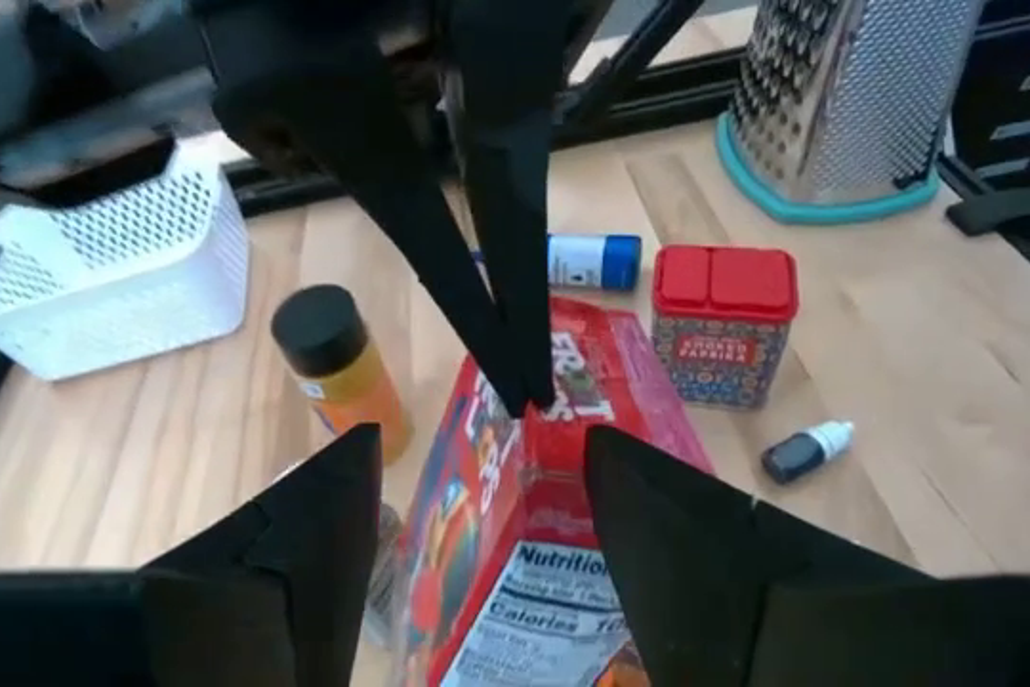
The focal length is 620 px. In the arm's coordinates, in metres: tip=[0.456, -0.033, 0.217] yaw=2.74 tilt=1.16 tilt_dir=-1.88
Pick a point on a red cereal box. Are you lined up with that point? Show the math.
Red cereal box: at (512, 621)
Going straight down, the gripper lands at: (498, 498)
Offset right in the image ≈ -0.002 m
Offset up in the image ≈ -0.014 m
Image right, in the arm's axes = (cos(yaw), sin(yaw)) = (cos(2.74), sin(2.74)) = (-0.920, 0.391)
Image up, in the arm's axes = (-sin(yaw), cos(yaw)) = (-0.391, -0.920)
Move = offset right × image right + offset up × image up = -0.002 × (-0.920, 0.391) + (-0.014) × (-0.391, -0.920) = (0.007, 0.012) m
Target = tip + move = (0.456, -0.033) + (0.007, 0.012) = (0.463, -0.021) m
Length of the move = √(0.007² + 0.012²) = 0.014 m
Lined up (within 0.02 m)? 0.014 < 0.02, so yes
